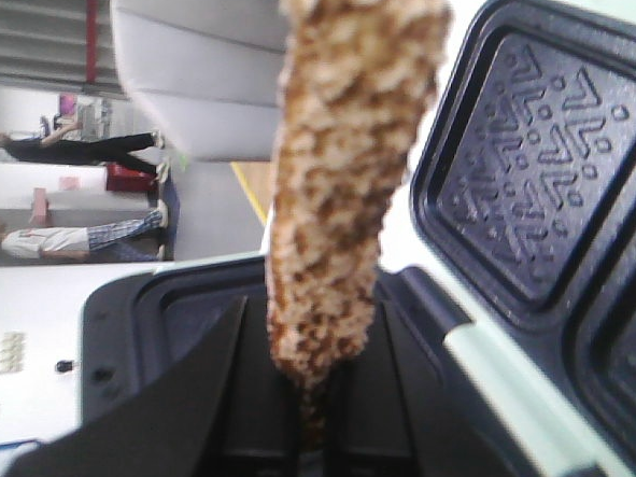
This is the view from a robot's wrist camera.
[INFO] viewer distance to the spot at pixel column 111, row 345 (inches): 10.0
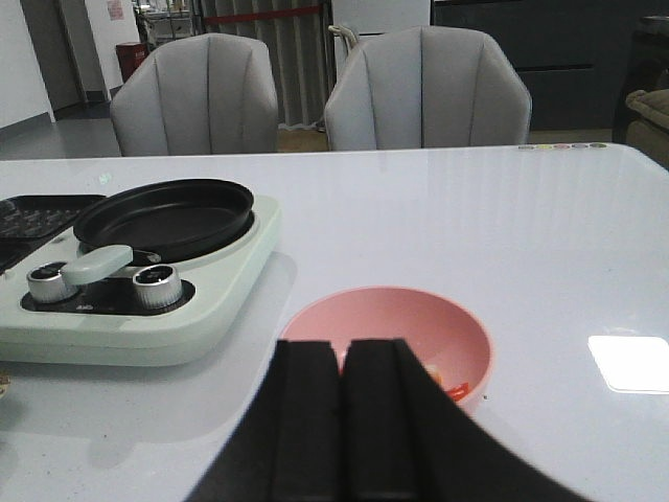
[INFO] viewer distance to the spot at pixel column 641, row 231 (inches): 22.8
